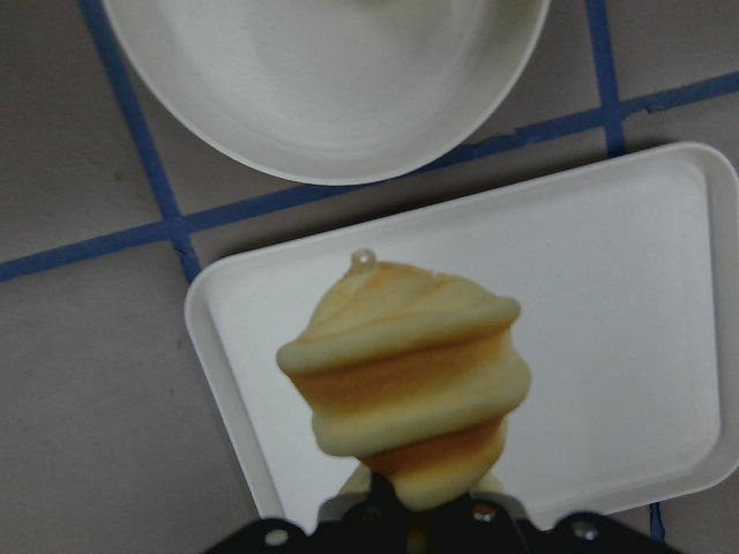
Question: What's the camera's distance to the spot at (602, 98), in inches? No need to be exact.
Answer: 11

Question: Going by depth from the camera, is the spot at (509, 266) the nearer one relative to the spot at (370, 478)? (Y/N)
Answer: N

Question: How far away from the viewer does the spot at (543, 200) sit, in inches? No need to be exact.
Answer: 11

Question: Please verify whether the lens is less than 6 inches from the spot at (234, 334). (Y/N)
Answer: N

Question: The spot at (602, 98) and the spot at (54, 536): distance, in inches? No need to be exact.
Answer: 17

